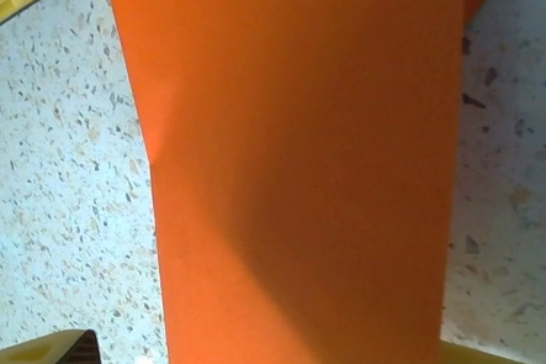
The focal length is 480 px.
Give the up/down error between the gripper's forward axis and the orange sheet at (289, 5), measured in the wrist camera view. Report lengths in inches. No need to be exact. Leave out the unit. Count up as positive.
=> 2
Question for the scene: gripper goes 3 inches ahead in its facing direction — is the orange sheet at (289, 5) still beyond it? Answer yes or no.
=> no
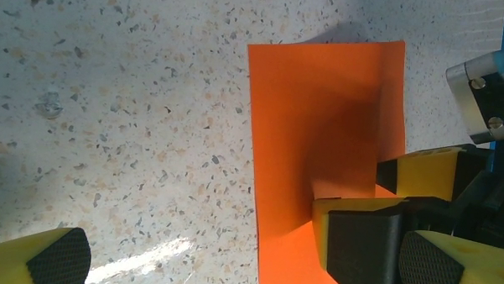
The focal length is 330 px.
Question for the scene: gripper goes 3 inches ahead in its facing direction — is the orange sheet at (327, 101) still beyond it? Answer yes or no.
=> yes
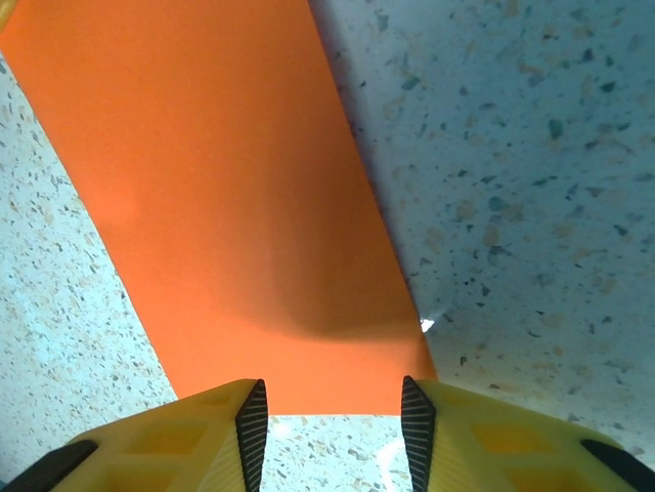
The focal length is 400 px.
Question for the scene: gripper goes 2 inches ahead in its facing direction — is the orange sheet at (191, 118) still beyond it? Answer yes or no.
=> no
